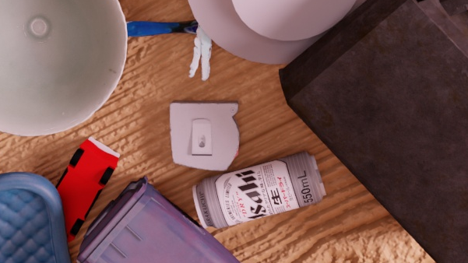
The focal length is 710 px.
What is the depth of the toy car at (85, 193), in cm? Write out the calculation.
Opposite edges: (119, 153), (68, 240)
Real size ≈ 9.1 cm
Apparent size = √((119 − 68)² + (240 − 153)²) = 101 px
Distance from the camera = focal length × real size ÷ apparent size = 710 × 9.1 ÷ 101 = 64.0 cm
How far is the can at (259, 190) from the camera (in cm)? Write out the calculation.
Opposite edges: (195, 207), (320, 174)
Real size ≈ 11.0 cm
Apparent size = √((320 − 195)² + (207 − 174)²) = 129 px
Distance from the camera = focal length × real size ÷ apparent size = 710 × 11.0 ÷ 129 = 60.5 cm
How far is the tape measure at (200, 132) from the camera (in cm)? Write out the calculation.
Opposite edges: (170, 136), (239, 136)
Real size ≈ 6.1 cm
Apparent size = 239 − 170 = 69 px
Distance from the camera = focal length × real size ÷ apparent size = 710 × 6.1 ÷ 69 = 62.8 cm
